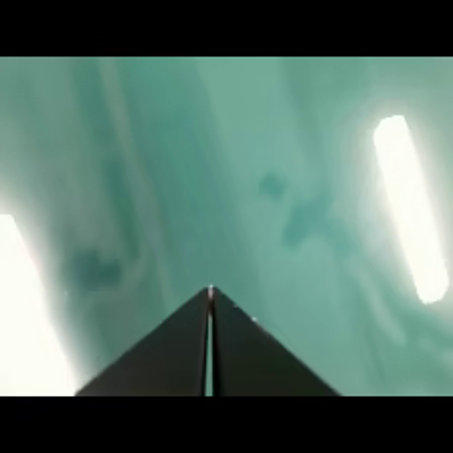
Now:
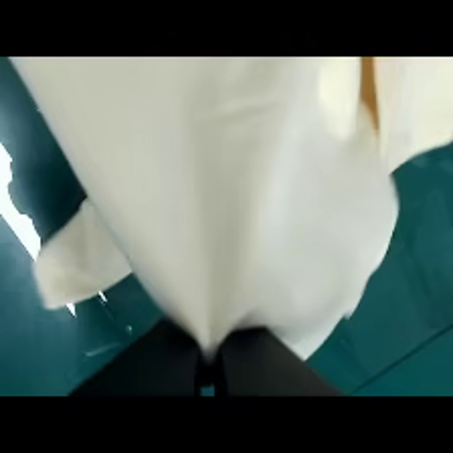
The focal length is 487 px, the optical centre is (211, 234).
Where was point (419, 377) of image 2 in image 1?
out of view
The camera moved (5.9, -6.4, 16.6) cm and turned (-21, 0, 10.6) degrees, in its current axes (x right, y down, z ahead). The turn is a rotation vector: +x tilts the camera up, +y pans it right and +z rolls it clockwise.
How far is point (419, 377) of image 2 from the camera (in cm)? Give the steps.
Same point in image 1: out of view, so can't triangulate
Depth ≈ 44.3 cm
